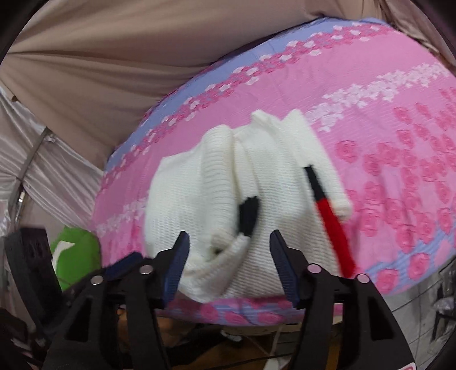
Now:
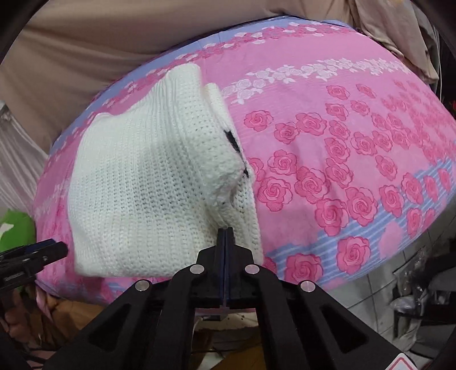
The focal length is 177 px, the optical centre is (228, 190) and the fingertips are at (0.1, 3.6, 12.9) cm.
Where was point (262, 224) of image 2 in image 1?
[361, 247]
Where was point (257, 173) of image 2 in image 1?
[355, 205]
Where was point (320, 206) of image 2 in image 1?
[399, 230]
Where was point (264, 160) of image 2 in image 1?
[359, 192]
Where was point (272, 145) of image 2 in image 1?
[363, 177]
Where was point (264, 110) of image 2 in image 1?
[350, 140]
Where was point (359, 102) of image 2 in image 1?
[421, 126]
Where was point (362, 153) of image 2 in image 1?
[426, 180]
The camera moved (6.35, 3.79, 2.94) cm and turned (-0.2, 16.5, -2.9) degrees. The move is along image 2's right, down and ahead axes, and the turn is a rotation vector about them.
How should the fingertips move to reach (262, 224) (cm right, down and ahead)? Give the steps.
Match in image 1: (361, 247)
Lens distortion: too large to triangulate
Depth by eye ≈ 14.4 cm
Right of the camera = (x − centre x) × depth / focal length = (262 − 228) × 14.4 / 177 = 2.8 cm
Down from the camera = (y − centre y) × depth / focal length = (224 − 190) × 14.4 / 177 = 2.8 cm
Offset = (right, down, depth) − fingertips = (2.8, 2.8, 14.4) − (0.1, 3.6, 12.9) = (2.7, -0.8, 1.5) cm
Between the fingers? no
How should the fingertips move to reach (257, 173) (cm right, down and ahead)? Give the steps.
Match in image 1: (355, 205)
Lens distortion: too large to triangulate
Depth by eye ≈ 16.8 cm
Right of the camera = (x − centre x) × depth / focal length = (257 − 228) × 16.8 / 177 = 2.8 cm
Down from the camera = (y − centre y) × depth / focal length = (173 − 190) × 16.8 / 177 = -1.6 cm
Offset = (right, down, depth) − fingertips = (2.8, -1.6, 16.8) − (0.1, 3.6, 12.9) = (2.7, -5.2, 3.9) cm
Between the fingers? no
